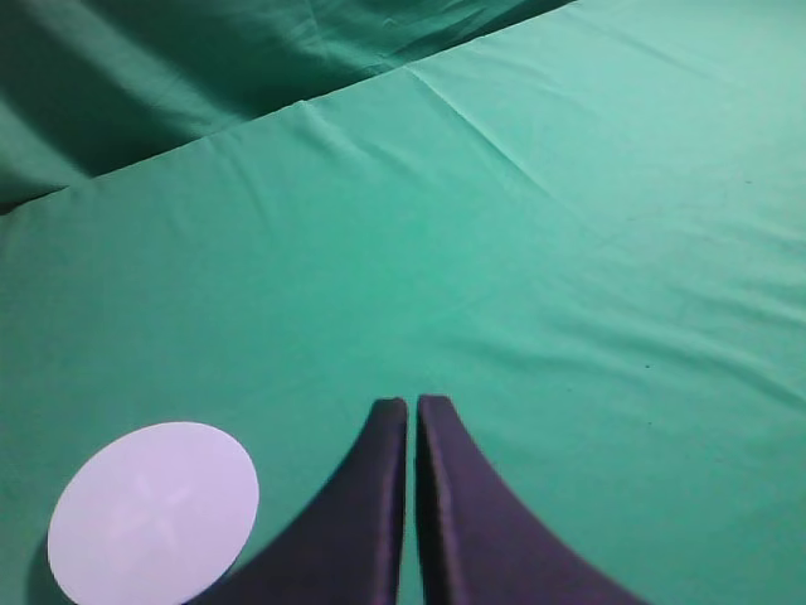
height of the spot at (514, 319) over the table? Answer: Approx. 0.0 centimetres.
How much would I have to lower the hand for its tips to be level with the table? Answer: Approx. 23.4 centimetres.
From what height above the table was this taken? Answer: Approx. 34.2 centimetres.
